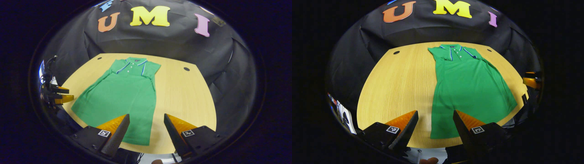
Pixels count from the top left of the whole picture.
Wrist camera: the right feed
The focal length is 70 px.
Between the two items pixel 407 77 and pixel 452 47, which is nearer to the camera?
pixel 407 77

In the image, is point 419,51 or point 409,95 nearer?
point 409,95

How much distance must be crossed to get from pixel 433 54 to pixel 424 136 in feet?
0.705

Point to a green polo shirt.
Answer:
(470,86)

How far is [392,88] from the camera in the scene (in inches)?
4.98

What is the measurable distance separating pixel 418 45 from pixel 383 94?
0.243 meters

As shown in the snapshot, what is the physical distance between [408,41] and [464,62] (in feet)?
0.841

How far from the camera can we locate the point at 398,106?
10.5 centimetres

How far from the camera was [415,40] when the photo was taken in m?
0.255

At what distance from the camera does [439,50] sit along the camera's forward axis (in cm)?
21.6

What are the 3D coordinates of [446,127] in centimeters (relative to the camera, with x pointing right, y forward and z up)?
(1.3, 8.8, -7.5)

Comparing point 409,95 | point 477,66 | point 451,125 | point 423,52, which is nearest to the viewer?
point 451,125

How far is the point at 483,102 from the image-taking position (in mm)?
107

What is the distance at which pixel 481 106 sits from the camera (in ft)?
0.336

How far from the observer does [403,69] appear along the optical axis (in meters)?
0.161

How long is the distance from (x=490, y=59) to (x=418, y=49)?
0.262 m

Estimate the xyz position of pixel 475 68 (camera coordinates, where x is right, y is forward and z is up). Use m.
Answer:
(0.096, 0.159, 0.041)

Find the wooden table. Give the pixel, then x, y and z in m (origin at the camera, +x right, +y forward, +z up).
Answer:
(394, 86), at (-0.086, 0.129, -0.008)

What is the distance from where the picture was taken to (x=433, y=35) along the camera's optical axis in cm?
24.4
